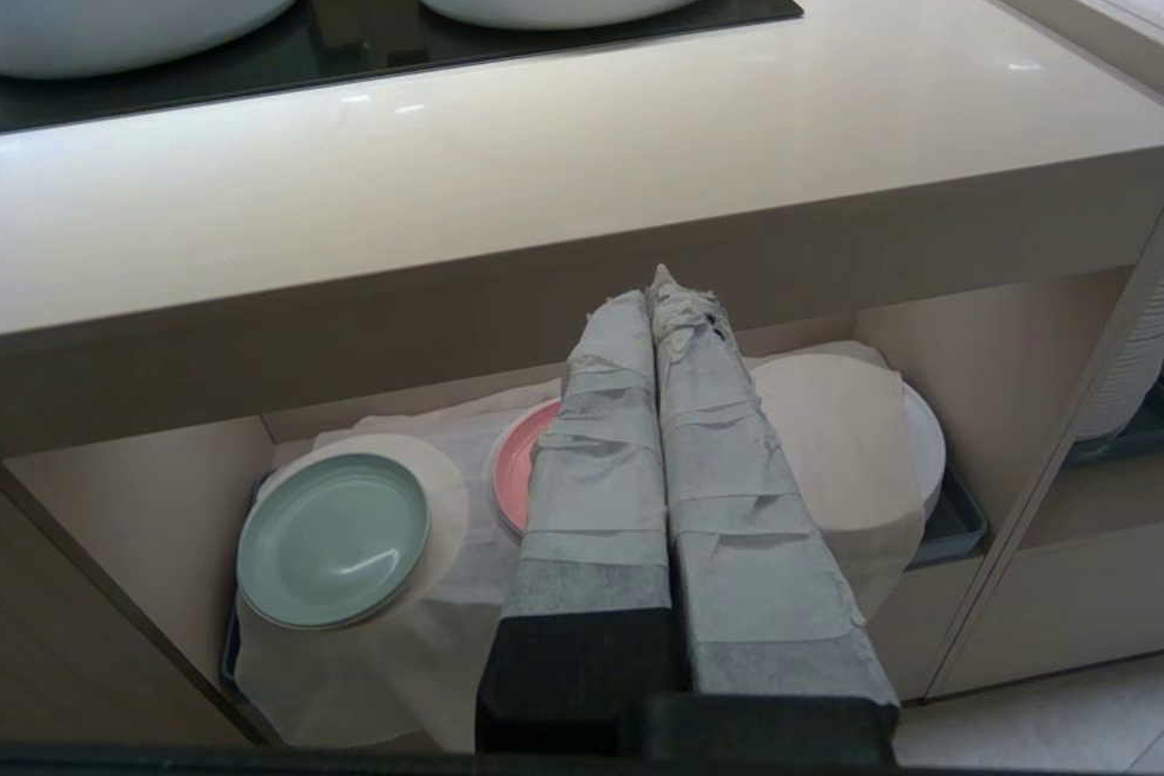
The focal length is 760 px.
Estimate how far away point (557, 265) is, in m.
0.428
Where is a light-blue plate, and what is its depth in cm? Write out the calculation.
Position in the image: (334, 534)
Endpoints: (240, 541), (426, 541)
Size in the image = 426 - 240 = 186 px
Physical size: about 18.9 cm
Distance from the camera = focal length * physical size / size in the image = 760 * 18.9 / 186 = 77.2 cm
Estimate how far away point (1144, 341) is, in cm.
75.8
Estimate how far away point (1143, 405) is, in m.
0.901
